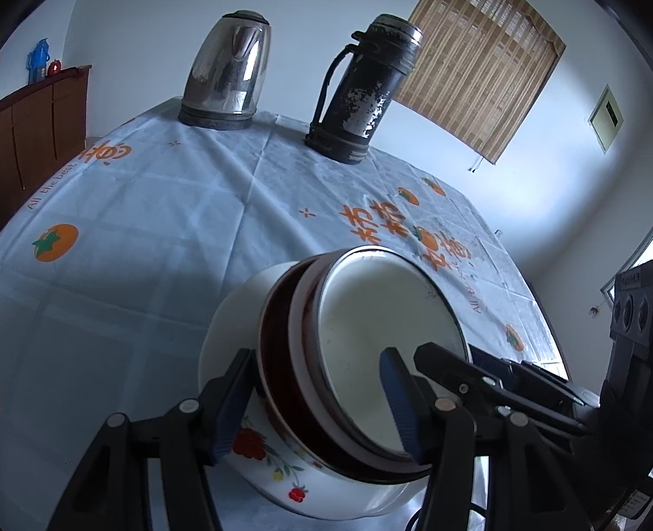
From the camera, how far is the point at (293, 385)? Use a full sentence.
The camera's distance to the point at (293, 385) comes out to 3.4 inches.
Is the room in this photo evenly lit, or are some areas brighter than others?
It is unevenly lit, with some parts of the walls bright and others in shadow.
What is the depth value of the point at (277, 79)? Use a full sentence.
Relative to the camera, the point at (277, 79) sits at a depth of 53.6 inches.
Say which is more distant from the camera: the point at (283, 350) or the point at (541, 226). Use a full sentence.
Of the point at (283, 350) and the point at (541, 226), the one sitting further away is the point at (541, 226).
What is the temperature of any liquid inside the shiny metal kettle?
The photo can't show that, as neither the kettle's contents nor their temperature can be seen.
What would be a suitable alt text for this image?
Black robot grippers beside a stack of nested bowls on a patterned tablecloth, with a metal kettle and a dark flask behind.
